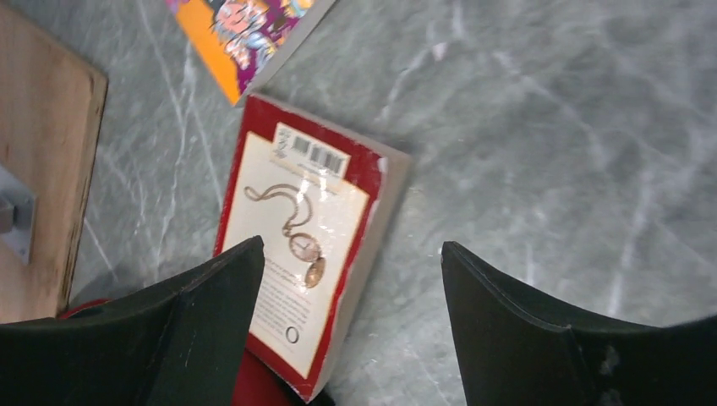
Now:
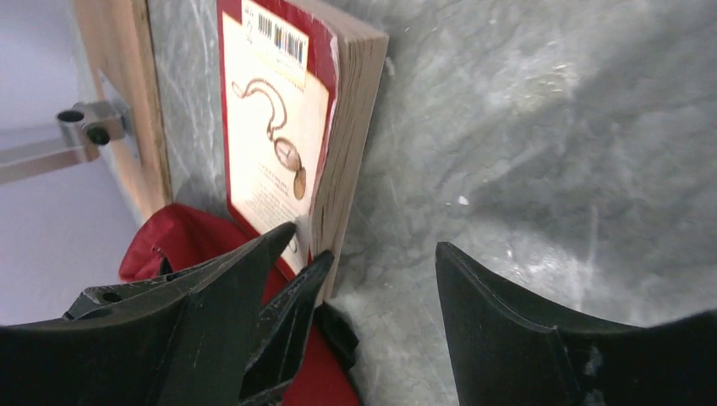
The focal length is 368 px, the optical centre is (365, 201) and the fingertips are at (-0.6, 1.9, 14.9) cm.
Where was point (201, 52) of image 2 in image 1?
[176, 146]
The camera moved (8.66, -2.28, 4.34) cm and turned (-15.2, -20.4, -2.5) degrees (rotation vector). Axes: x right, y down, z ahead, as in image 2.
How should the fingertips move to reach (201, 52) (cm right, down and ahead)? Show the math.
Same point in image 1: (176, 146)
Lens distortion: small
Corrected for the turn = (176, 146) rotated by (15.2, 20.4, 2.5) degrees = (318, 45)
Shift in x = 318 - 201 = 117 px
Pixels from centre = 318 - 365 = -47 px
Depth = (focal length · move right - pixels from centre · move ahead) / shift = (368 · 8.66 - (-47) · 4.34) / 117 = (3186.88 - (-203.98)) / 117 = 3390.86 / 117 = 29.0 cm
Right of the camera ≈ -13.0 cm
Down from the camera ≈ -11.9 cm
Offset = (right, down, depth) - fingertips = (-13.0, -11.9, 29.0) - (-0.6, 1.9, 14.9) = (-12.4, -13.8, 14.1) cm
Is that point where the fingertips would close? no
